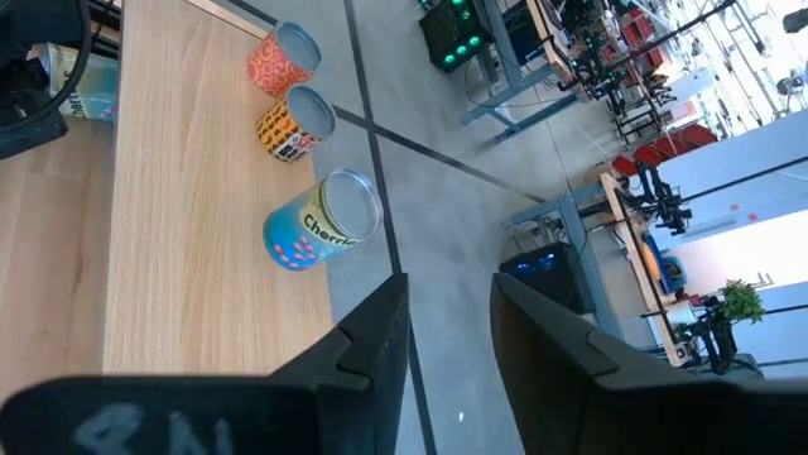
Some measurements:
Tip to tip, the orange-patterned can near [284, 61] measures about 8 cm.
